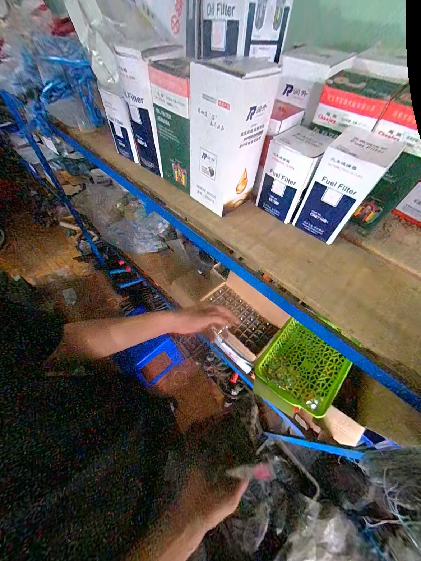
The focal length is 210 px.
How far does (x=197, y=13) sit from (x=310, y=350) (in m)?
0.892

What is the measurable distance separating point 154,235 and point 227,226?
2.201ft

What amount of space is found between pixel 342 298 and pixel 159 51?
0.511m

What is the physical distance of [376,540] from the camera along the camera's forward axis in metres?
0.847

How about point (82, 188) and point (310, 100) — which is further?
point (82, 188)

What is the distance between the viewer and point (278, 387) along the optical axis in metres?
0.663

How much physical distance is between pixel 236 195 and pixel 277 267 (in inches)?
6.75

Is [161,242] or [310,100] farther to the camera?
[161,242]

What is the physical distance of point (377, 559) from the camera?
0.827 m

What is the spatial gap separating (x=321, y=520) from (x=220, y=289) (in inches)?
41.98

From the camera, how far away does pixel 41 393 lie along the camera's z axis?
529 mm

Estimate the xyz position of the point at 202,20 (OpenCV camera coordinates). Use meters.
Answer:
(-0.014, -0.461, 0.374)

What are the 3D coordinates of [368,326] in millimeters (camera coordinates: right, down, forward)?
(239, 70, 320)

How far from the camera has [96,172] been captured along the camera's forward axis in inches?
42.15

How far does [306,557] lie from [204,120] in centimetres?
145.9

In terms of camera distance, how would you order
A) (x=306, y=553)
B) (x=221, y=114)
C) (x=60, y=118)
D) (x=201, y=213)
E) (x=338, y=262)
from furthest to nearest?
(x=306, y=553)
(x=60, y=118)
(x=201, y=213)
(x=338, y=262)
(x=221, y=114)

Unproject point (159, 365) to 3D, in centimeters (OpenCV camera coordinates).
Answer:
(-31.4, 52.7, 130.6)

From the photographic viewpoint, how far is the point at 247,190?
0.445 m

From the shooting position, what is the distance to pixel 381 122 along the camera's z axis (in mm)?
321

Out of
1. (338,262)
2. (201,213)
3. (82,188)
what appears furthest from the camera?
(82,188)

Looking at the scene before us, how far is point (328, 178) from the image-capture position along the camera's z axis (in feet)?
1.098

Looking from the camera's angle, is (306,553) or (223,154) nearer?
(223,154)

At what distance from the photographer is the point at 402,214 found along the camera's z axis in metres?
0.455
